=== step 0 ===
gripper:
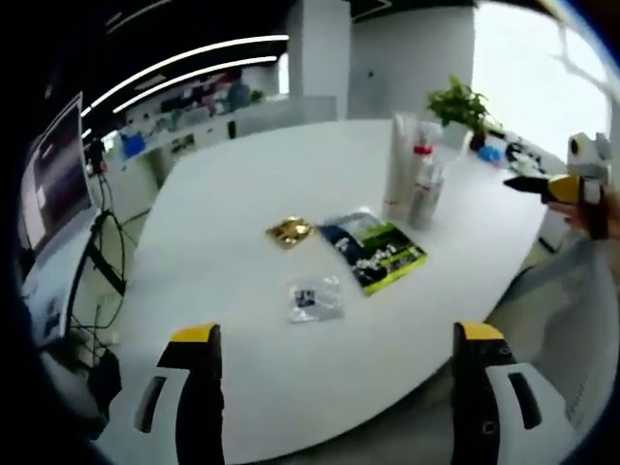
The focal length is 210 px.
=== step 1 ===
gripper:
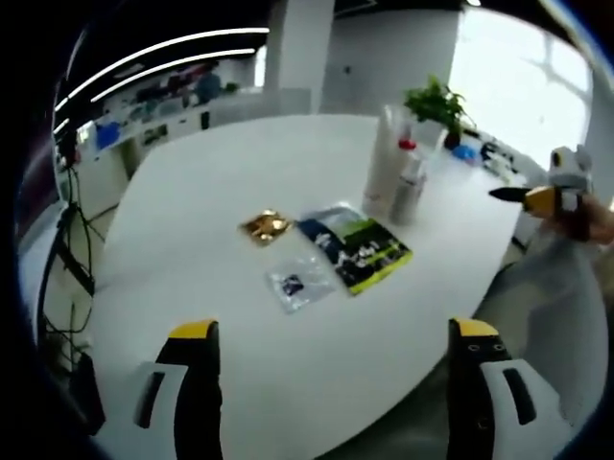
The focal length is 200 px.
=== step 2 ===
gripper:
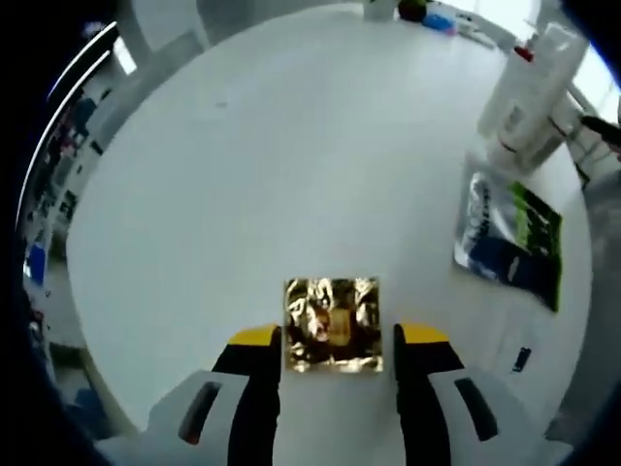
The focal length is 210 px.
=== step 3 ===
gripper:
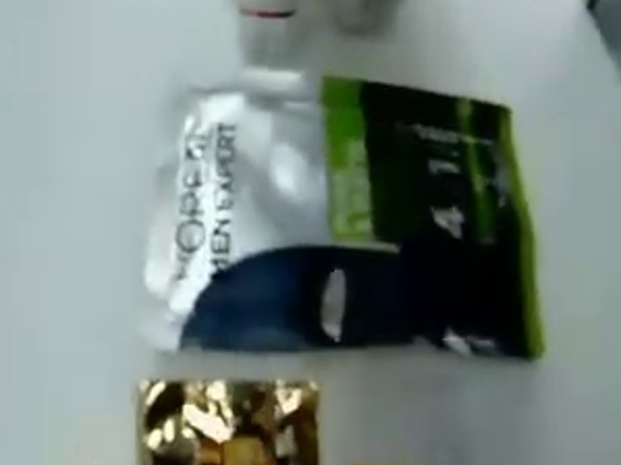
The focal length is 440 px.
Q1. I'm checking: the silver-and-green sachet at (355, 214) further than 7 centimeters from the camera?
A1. yes

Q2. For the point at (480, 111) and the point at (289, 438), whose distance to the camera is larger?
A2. the point at (480, 111)

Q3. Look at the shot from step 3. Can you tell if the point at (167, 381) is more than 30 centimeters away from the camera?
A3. no

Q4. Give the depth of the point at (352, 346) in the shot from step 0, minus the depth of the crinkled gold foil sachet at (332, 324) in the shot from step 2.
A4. 7.3 centimeters

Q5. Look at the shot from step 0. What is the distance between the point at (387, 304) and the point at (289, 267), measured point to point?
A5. 13.9 centimeters

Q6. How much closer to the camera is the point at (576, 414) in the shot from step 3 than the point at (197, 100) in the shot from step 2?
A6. 7.2 centimeters

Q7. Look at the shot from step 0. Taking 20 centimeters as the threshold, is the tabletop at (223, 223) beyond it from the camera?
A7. yes

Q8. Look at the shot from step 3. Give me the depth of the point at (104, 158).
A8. 16.0 centimeters

